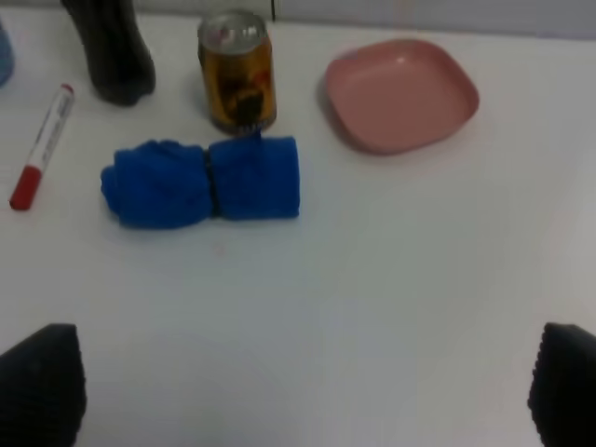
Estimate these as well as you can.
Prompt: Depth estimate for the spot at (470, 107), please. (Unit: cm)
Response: 54.6 centimetres

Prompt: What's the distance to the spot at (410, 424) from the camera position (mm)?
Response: 377 millimetres

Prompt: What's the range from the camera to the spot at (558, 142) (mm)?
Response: 532 millimetres

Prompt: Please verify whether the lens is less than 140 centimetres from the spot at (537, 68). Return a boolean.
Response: true

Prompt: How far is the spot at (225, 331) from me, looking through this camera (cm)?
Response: 42.1 centimetres

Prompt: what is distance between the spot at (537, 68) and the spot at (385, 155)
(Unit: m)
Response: 0.209 metres

